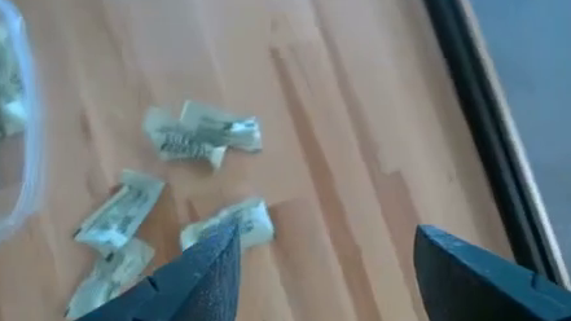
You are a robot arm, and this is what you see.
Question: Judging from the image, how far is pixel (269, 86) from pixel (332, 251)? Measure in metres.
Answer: Best guess: 0.129 metres.

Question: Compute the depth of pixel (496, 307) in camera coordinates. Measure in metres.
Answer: Roughly 0.069 metres from the viewpoint.

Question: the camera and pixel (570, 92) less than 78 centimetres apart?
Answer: No.

